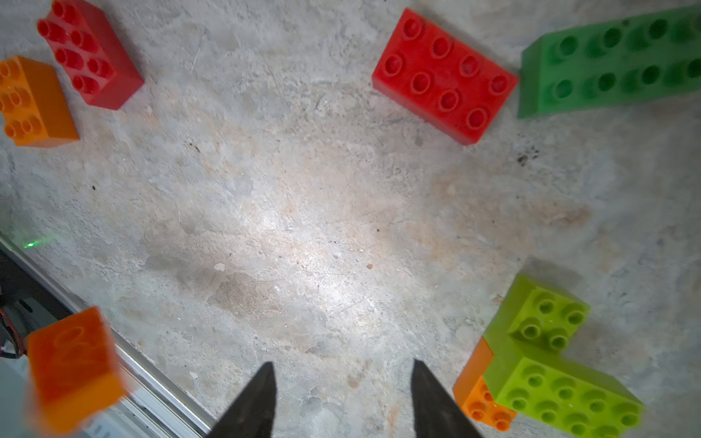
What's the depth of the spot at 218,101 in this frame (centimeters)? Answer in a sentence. I'd say 16.8 cm.
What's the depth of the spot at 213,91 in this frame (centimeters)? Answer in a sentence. I'd say 16.7 cm.
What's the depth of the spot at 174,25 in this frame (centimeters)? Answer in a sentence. I'd say 16.2 cm.
